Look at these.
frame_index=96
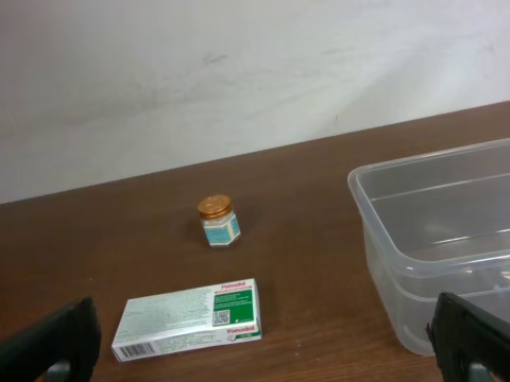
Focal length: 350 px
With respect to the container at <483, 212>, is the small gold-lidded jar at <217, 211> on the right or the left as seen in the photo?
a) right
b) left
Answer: b)
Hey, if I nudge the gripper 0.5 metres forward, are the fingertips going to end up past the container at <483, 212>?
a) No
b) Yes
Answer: b)
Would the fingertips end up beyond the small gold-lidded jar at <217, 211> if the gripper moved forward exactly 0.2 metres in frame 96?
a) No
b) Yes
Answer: a)
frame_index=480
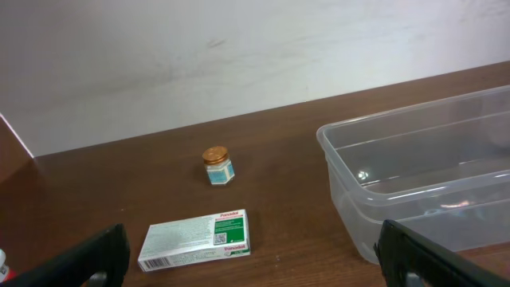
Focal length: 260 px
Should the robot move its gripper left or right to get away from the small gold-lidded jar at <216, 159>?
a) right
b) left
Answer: a)
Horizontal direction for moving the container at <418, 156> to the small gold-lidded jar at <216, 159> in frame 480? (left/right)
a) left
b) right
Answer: a)
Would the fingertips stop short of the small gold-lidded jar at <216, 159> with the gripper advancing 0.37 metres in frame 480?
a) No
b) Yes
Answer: a)
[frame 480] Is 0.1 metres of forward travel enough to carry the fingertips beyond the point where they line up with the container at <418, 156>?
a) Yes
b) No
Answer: b)
